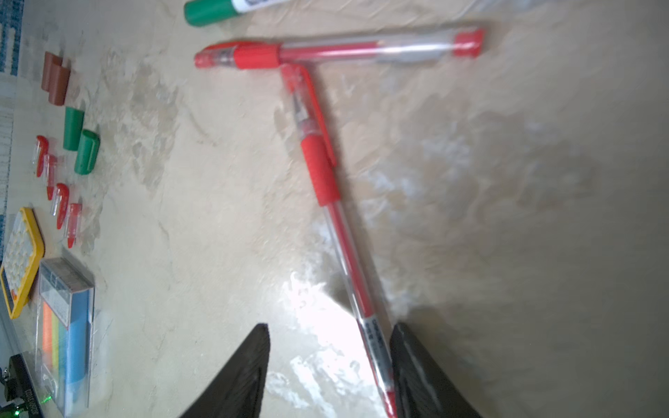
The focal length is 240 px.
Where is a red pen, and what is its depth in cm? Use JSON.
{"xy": [419, 45], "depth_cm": 8.8}
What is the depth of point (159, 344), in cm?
18.6
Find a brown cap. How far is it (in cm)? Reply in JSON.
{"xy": [59, 74], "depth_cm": 25.1}
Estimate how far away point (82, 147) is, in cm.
22.2
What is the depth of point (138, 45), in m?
0.188
